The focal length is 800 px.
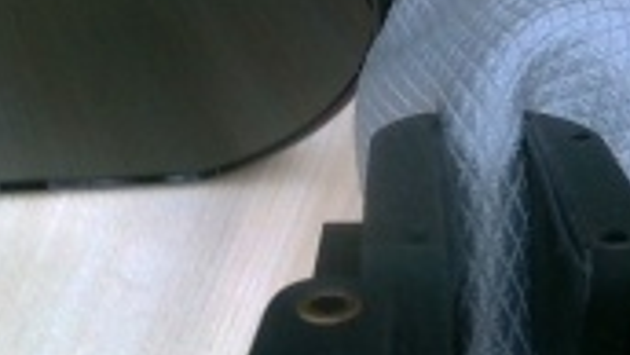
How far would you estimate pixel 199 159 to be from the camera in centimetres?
21.1

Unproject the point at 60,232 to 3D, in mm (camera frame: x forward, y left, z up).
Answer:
(225, 68, -14)

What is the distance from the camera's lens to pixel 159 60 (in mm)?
165

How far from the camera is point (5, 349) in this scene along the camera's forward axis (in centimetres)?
21.9

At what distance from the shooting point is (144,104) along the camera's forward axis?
181 mm

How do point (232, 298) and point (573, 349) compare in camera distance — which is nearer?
point (573, 349)

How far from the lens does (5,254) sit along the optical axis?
0.735 feet

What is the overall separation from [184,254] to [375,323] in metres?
0.165

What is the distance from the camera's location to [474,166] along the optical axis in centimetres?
8.7

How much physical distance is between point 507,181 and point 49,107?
12.4cm

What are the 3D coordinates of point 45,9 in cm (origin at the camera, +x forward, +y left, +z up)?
(14.6, 4.8, 3.0)

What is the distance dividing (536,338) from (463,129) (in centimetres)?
2.5

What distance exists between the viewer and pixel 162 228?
22.5 centimetres

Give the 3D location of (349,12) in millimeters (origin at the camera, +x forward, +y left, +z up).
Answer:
(153, -7, 32)

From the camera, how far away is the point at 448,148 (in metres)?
0.089

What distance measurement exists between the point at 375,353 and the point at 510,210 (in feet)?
0.107

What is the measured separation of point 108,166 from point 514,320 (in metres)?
0.146

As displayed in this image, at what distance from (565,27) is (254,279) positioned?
0.476ft

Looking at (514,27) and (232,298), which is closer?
(514,27)

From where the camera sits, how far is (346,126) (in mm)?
231
